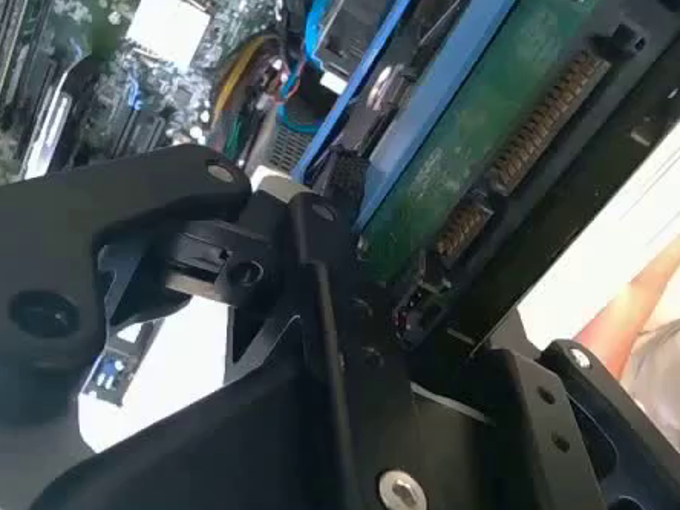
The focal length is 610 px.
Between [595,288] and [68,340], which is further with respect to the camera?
[595,288]

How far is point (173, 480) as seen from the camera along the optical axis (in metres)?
0.063

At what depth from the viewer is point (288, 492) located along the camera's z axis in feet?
0.223

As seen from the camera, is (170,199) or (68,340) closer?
(68,340)

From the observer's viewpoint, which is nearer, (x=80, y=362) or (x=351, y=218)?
(x=80, y=362)

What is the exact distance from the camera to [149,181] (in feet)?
0.316

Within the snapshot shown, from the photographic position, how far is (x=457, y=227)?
10.2 cm

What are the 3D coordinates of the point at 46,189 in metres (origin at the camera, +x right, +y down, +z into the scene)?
(-0.040, -0.009, 0.084)

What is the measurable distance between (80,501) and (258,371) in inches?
1.18

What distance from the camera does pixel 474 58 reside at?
109 millimetres

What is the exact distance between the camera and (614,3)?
3.20 inches

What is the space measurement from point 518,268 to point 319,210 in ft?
0.123

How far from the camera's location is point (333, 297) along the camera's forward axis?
90 mm

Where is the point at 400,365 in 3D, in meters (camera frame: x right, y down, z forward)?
(0.008, 0.015, 0.084)

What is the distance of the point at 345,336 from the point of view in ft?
0.274

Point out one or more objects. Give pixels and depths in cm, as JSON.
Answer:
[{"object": "bare board", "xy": [484, 126], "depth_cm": 10.1}]

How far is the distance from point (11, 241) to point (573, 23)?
82 mm

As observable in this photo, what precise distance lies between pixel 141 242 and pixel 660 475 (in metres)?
0.089
